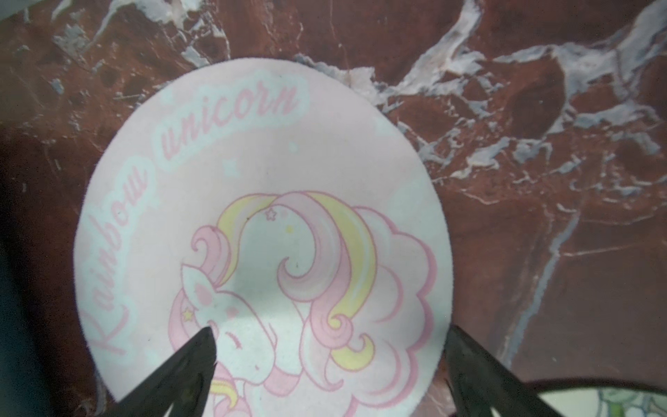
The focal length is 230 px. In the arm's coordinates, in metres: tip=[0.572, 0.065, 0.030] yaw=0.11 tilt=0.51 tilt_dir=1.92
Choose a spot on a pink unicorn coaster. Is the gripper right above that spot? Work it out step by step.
Pink unicorn coaster: pixel (262, 225)
Going straight down, the gripper lands at: (331, 328)
Error right in the picture ~ -0.032 m
Error up in the picture ~ 0.043 m
Picture right, in the arm's axes = (cos(yaw), sin(yaw)) = (cos(0.11), sin(0.11)) = (0.994, 0.110)
Picture up, in the arm's axes = (-sin(yaw), cos(yaw)) = (-0.110, 0.994)
Move = error right * picture right + error up * picture up = -0.032 * (0.994, 0.110) + 0.043 * (-0.110, 0.994) = (-0.037, 0.039) m
Target = tip + move = (0.572, 0.065) + (-0.037, 0.039) = (0.535, 0.104) m
Length of the move = sqrt((-0.037)**2 + 0.039**2) = 0.054 m
Lined up (within 0.02 m)? 0.054 >= 0.02, so no
